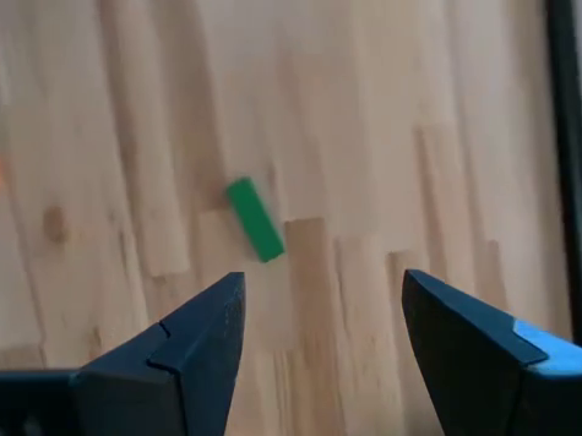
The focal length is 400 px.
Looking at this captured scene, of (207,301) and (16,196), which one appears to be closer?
(207,301)

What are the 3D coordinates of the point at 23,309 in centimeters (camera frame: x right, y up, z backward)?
(-23.3, -8.0, -34.3)

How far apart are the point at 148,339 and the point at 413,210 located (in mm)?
341

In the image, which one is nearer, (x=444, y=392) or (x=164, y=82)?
(x=444, y=392)

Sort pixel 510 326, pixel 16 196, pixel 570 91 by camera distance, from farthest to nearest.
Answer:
pixel 570 91 > pixel 16 196 > pixel 510 326

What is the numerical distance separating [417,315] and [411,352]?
321 mm

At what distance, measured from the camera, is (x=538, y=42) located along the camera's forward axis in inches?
14.92

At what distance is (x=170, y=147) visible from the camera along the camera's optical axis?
1.146 feet

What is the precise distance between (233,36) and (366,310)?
279 millimetres

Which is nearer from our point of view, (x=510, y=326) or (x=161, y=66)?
(x=510, y=326)

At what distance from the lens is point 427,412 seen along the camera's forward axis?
1.279ft

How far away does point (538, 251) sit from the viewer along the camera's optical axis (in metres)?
0.392

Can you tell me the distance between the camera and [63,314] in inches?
13.67

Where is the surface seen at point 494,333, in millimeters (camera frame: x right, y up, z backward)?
(35, -20, -69)

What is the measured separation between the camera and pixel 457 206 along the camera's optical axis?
38.1 cm

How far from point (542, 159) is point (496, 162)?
48mm

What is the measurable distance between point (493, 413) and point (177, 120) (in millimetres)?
334

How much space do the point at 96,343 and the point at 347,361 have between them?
0.756ft

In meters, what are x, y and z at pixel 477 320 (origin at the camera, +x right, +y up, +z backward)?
(0.035, -0.019, -0.075)

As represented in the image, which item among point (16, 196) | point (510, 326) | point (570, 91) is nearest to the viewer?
point (510, 326)

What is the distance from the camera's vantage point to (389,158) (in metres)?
0.371

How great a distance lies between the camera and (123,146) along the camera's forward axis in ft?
1.131

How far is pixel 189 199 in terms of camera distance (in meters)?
0.354
